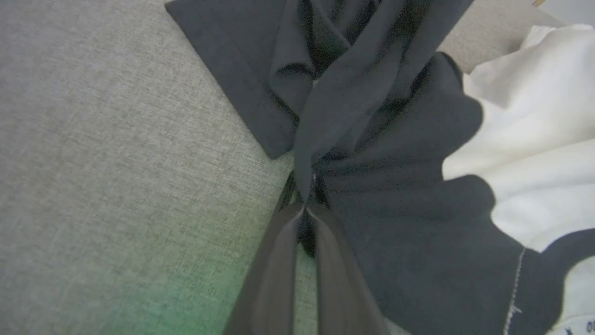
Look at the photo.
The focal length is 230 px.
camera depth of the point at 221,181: 0.102 m
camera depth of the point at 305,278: 0.094 m
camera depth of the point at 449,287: 0.104 m
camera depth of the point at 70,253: 0.085 m
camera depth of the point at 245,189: 0.102 m
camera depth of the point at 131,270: 0.086 m
